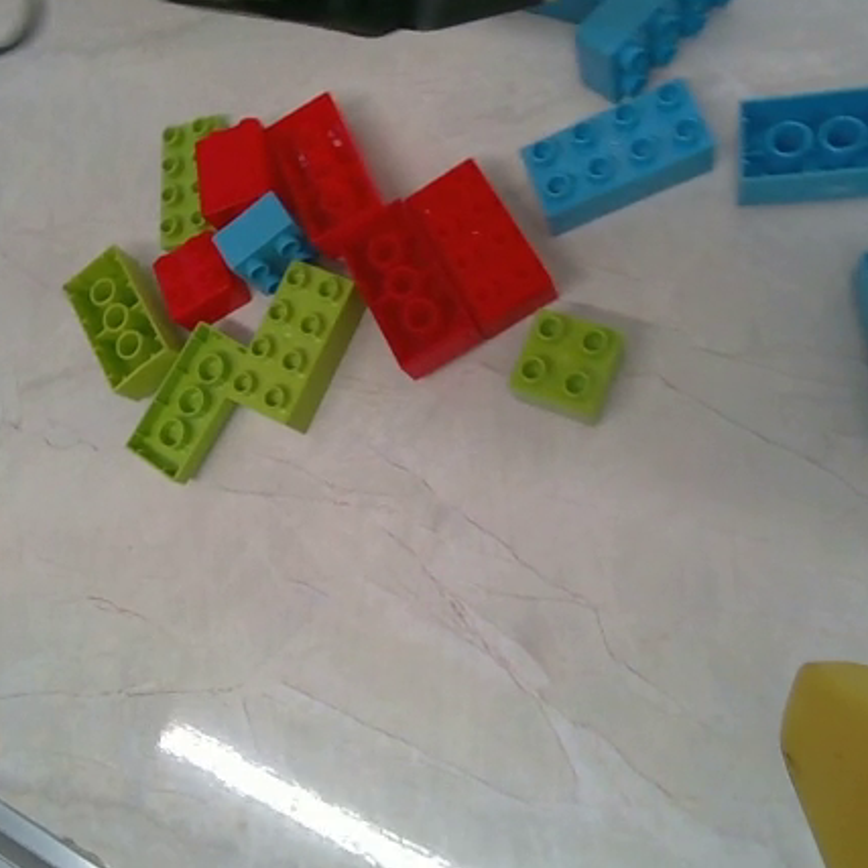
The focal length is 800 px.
Would rotating the camera to the left push the small lime brick at (568, 364) further from the centre of view?
Answer:
yes
If the small lime brick at (568, 364) were pushed directly toward the centre of the photo, which way would it move in the image, right or left?
Answer:
left
